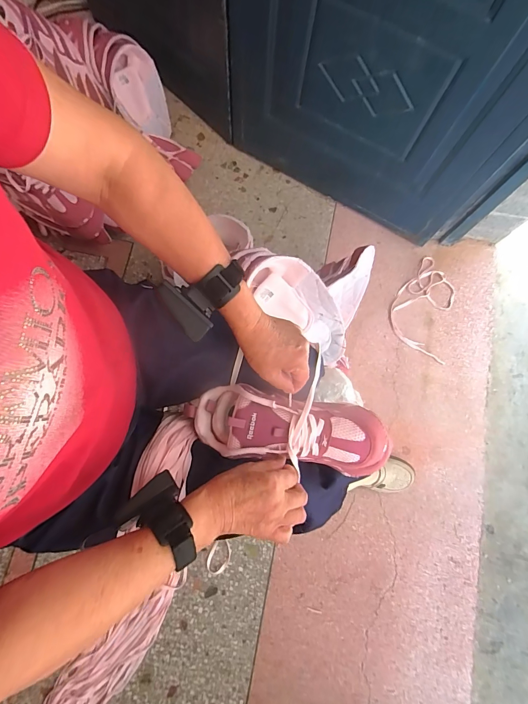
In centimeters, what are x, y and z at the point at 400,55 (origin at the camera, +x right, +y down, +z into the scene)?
(25.1, -54.8, 64.8)

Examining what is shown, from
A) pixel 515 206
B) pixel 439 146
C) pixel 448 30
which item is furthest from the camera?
pixel 515 206

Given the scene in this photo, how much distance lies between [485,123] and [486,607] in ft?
3.837

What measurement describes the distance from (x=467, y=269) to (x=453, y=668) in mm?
1080

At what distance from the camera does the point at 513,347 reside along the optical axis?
109.3 centimetres

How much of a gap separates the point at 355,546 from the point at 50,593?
2.557ft

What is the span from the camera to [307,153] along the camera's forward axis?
94.8cm

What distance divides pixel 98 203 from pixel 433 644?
1183 millimetres

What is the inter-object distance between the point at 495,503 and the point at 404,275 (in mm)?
688

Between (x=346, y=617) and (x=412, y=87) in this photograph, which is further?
(x=346, y=617)

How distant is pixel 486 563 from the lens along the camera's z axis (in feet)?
3.101

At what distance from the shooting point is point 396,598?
34.51 inches

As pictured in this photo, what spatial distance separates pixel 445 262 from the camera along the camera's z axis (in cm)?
106.3

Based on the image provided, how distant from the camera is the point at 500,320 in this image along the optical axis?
1.090 metres

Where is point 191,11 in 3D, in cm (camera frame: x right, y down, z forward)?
(-20.6, -97.3, 100.2)

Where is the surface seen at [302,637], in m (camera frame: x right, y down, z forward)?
(0.092, 0.679, 0.835)

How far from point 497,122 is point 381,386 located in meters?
0.627

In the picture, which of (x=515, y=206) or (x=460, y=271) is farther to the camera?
(x=460, y=271)

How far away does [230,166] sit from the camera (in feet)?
3.470

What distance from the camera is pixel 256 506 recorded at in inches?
14.86

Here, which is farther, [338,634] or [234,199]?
[234,199]

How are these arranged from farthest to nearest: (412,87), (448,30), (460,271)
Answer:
(460,271) → (412,87) → (448,30)

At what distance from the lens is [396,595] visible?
2.878ft
